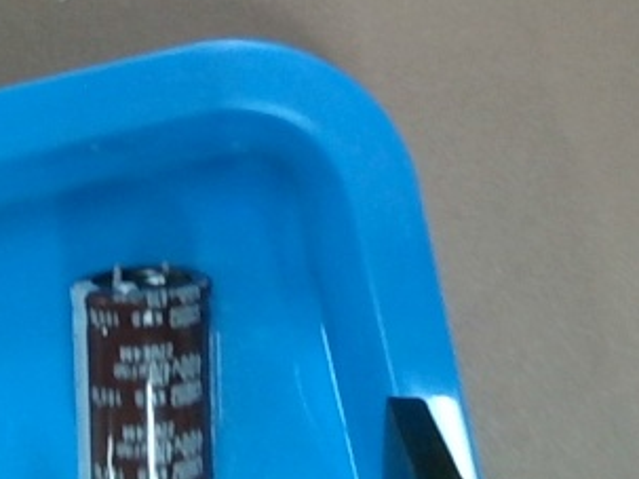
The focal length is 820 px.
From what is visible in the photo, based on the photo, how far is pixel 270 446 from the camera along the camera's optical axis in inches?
7.87

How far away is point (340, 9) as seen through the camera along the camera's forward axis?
0.607 ft

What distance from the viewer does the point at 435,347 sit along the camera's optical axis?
0.166m

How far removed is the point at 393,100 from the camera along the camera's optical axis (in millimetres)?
190

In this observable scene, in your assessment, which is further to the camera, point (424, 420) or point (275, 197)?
point (275, 197)

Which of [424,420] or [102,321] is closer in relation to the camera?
[424,420]

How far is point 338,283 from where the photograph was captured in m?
0.181

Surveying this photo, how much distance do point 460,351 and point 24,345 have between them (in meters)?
0.103

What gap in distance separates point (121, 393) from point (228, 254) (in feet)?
0.129

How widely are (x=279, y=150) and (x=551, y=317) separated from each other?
0.077m

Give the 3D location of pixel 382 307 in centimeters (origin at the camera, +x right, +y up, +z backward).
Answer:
(1.2, -1.3, -16.4)

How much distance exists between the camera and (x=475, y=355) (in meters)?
0.202

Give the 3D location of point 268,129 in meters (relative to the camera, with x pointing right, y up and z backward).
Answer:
(-0.011, 0.023, -0.167)

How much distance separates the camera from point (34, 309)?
190 millimetres

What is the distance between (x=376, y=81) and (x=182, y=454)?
0.308 feet

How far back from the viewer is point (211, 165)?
0.610 ft

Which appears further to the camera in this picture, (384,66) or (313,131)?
(384,66)
